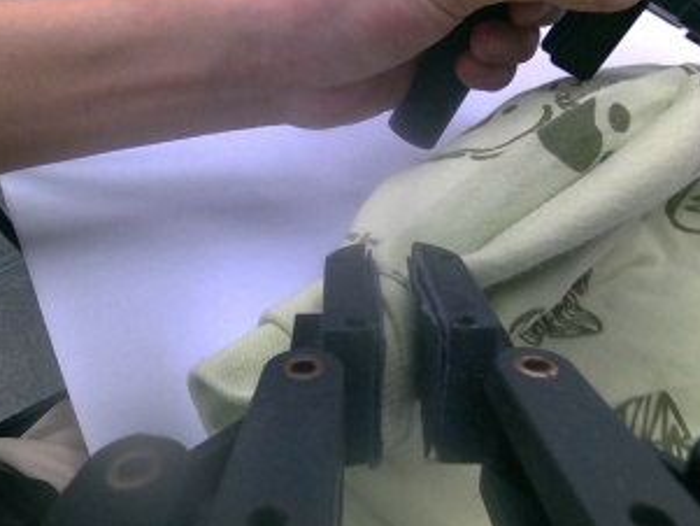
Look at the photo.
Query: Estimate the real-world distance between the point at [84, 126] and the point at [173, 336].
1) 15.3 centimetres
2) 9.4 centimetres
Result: 2
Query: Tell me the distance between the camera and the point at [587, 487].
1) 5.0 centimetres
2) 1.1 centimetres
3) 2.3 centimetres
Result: 1
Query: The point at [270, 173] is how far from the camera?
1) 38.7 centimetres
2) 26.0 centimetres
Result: 2
